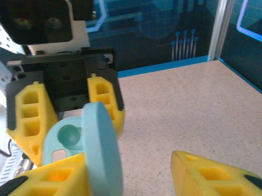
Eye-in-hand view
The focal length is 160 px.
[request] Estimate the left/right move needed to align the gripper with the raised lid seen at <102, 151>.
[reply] 1.5 centimetres to the left.
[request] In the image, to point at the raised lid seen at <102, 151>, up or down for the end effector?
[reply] Up.
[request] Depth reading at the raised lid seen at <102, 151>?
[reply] About 7.4 centimetres.
